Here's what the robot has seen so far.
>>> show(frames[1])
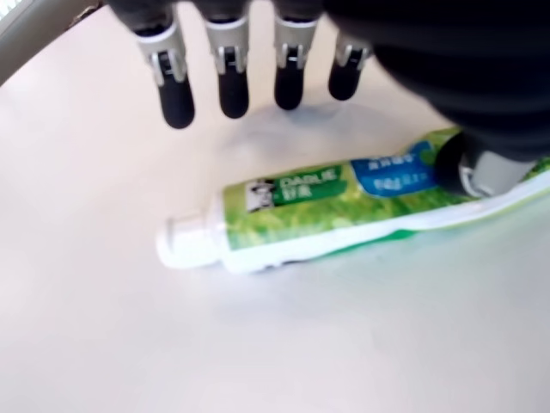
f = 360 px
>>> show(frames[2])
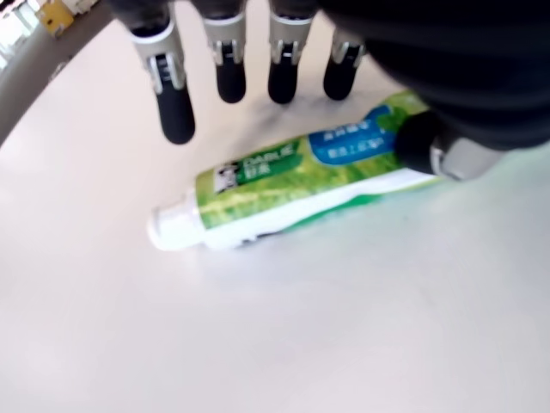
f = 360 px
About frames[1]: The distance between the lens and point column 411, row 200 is 120 millimetres.
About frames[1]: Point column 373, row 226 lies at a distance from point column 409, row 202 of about 16 millimetres.
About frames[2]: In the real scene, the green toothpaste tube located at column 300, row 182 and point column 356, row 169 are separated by 19 millimetres, point to point.
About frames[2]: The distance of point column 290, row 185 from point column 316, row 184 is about 9 millimetres.
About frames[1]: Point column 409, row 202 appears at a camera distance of 120 millimetres.
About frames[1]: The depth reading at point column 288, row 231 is 122 millimetres.
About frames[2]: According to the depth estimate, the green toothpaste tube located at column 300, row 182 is 119 millimetres from the camera.
